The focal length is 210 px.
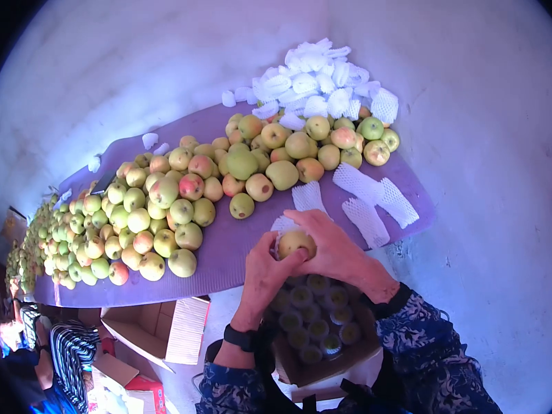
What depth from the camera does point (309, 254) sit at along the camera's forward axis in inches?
12.54

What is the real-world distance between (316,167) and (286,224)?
0.559 ft

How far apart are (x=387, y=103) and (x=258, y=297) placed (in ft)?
1.773

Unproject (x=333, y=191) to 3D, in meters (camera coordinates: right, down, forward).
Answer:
(0.136, -0.038, 0.496)

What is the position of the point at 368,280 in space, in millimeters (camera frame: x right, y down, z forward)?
(127, 103, 263)

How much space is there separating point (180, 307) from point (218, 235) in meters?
0.325

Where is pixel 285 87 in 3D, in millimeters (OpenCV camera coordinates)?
(24, -371, 581)

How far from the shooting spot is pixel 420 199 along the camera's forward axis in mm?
446

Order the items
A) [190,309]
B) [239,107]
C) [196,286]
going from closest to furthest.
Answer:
1. [196,286]
2. [190,309]
3. [239,107]

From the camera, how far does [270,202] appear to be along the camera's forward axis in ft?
1.653

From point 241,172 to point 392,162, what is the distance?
0.407m

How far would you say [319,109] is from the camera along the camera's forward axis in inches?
20.89

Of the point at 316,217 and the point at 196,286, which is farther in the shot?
the point at 196,286

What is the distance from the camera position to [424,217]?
421 millimetres

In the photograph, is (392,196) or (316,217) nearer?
(316,217)

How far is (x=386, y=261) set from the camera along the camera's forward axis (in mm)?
806

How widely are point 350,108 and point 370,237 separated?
0.356 m

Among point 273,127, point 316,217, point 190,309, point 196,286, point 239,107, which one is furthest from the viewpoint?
point 239,107

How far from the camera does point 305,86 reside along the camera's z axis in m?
0.563

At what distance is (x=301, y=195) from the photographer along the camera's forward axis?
491 mm

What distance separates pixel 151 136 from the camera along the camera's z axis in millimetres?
774

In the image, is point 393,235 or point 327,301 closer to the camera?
point 393,235

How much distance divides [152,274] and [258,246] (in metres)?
0.303
